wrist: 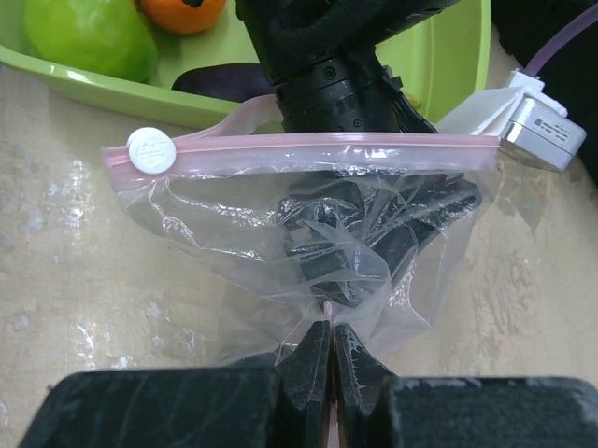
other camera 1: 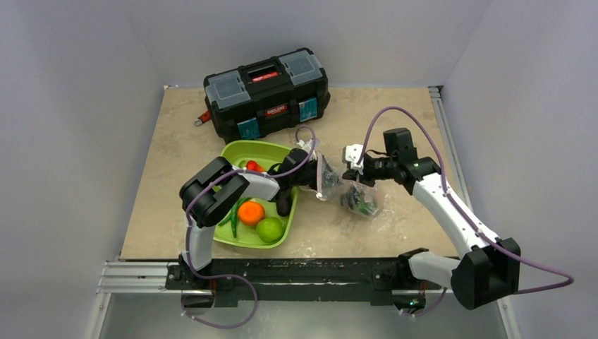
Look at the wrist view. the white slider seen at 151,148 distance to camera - 14 cm.
